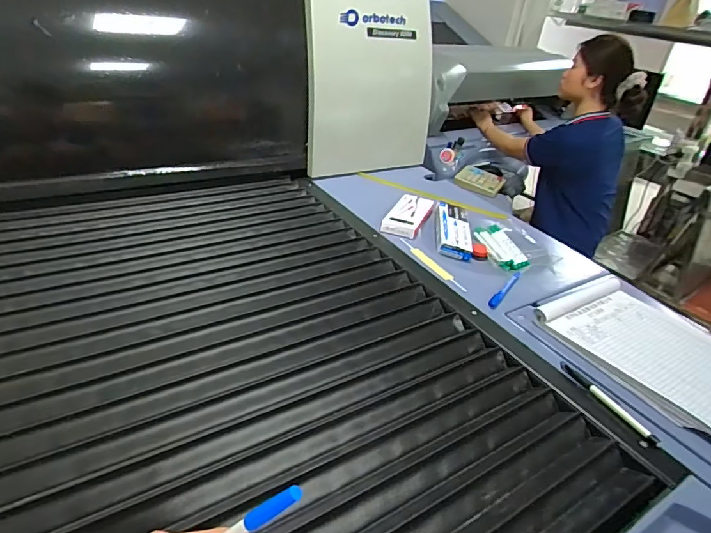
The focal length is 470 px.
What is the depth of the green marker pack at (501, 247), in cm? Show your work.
Edges: (482, 226), (519, 269)
Actual size: about 11.6 cm
Size in the image = sqrt((519 - 482)^2 + (269 - 226)^2) = 57 px
Depth = focal length * actual size / size in the image = 470 * 11.6 / 57 = 95.6 cm
